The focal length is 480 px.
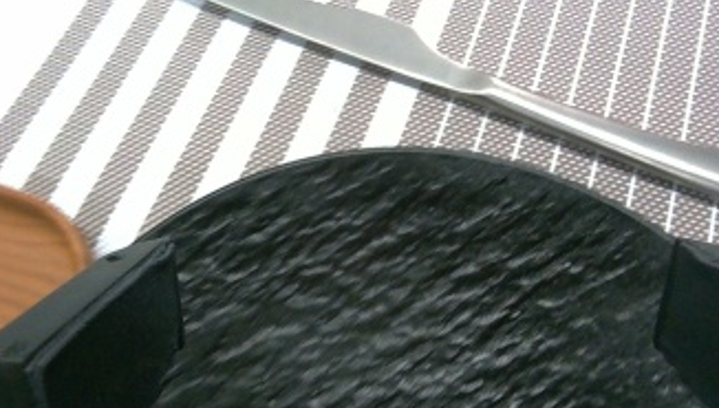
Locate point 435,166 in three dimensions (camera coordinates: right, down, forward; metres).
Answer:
(0.021, -0.010, 0.131)

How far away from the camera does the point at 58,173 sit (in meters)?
0.163

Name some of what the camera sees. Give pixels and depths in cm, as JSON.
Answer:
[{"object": "placemat", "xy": [667, 49], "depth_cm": 16.8}, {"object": "slim silver table knife", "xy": [501, 93], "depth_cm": 15.9}, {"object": "plate", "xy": [413, 325], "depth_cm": 12.6}]

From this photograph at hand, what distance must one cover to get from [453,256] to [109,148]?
12.1cm

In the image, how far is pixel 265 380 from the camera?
122mm

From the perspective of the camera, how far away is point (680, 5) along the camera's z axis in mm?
174

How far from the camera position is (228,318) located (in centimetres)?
12.6

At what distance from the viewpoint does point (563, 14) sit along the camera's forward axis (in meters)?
0.175

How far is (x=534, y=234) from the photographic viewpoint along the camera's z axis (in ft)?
0.416

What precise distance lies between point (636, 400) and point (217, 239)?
115mm

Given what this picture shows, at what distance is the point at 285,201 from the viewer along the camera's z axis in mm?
132

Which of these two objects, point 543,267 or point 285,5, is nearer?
point 543,267

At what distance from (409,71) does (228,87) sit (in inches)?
2.51

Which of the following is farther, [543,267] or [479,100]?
[479,100]

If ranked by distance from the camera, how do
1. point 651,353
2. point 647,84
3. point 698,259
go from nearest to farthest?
point 698,259 < point 651,353 < point 647,84

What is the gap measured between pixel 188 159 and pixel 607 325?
0.446 feet

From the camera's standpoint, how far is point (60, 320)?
0.061 m

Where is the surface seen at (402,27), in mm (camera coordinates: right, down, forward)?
(16, -63, 175)
